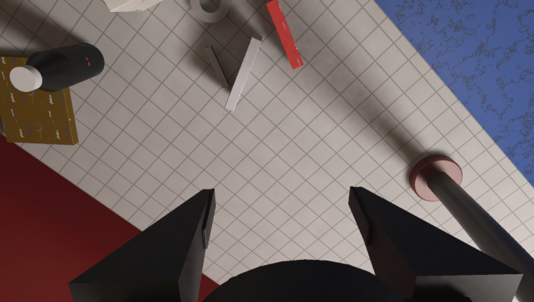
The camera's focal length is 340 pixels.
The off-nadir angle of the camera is 23°.
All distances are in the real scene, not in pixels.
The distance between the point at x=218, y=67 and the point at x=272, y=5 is 13.4 cm.
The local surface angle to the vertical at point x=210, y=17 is 90°.
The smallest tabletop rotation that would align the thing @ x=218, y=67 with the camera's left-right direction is 68°.
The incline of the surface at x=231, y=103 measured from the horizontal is 0°.
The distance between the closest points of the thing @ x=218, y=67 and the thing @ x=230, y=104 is 0.7 cm.
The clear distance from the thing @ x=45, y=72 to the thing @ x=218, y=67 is 16.8 cm.
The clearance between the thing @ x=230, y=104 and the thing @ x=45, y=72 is 21.0 cm.
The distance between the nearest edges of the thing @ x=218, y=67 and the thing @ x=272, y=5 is 10.4 cm.
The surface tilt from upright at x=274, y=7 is 90°.
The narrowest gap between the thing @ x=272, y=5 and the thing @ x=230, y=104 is 2.4 cm.
